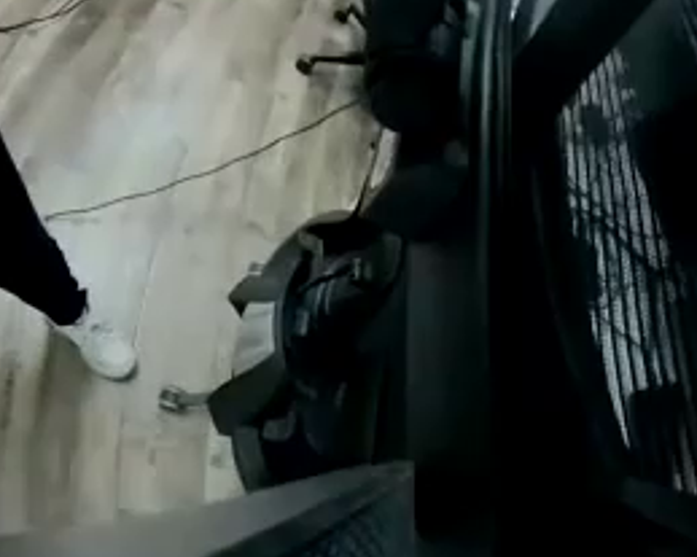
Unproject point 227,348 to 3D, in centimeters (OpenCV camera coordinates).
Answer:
(-31.1, 17.5, 105.1)

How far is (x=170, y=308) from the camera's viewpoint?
1007 mm

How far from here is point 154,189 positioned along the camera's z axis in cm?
104.8

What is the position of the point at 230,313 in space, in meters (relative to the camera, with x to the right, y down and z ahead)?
(-0.308, 0.089, 1.076)

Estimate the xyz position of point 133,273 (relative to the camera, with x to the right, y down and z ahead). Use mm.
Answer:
(-523, -12, 981)

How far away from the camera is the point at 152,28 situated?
44.47 inches

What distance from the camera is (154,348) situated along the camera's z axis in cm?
96.8

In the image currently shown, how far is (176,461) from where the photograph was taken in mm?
919

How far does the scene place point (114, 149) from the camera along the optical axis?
101.5 centimetres

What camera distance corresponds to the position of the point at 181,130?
1115 millimetres

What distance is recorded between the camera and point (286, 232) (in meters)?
1.197

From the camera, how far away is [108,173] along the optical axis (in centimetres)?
99.7
